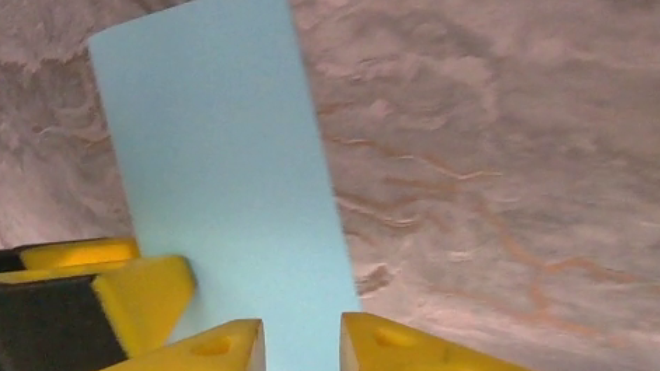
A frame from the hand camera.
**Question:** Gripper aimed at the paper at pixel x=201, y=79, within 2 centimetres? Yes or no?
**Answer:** No.

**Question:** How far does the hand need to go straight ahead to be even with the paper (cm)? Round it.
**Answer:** 12

